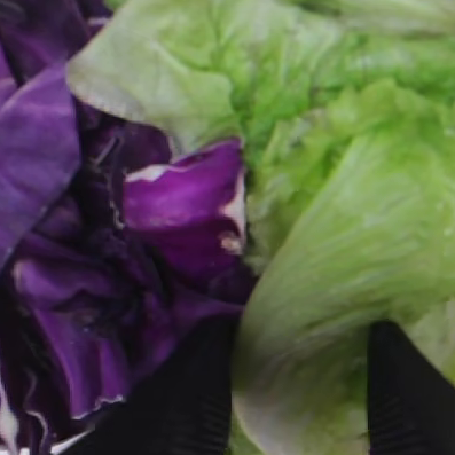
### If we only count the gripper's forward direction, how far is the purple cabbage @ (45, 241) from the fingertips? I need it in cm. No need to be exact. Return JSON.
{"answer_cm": 2}

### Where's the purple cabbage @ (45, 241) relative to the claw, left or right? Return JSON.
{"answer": "left"}

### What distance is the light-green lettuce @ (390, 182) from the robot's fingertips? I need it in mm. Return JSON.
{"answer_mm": 47}

